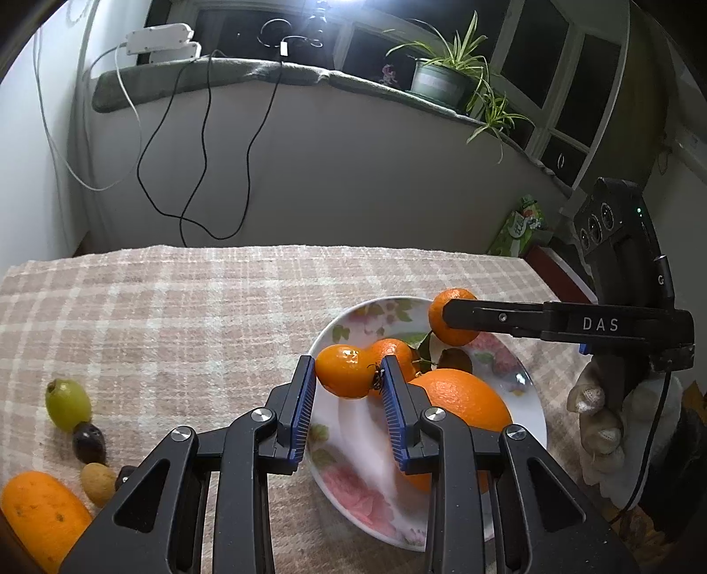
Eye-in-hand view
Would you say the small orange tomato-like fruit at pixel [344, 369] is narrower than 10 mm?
no
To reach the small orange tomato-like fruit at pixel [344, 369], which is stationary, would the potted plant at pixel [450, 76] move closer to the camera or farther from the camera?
closer
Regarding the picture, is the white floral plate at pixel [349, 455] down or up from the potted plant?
down
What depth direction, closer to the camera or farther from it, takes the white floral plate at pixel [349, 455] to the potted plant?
farther
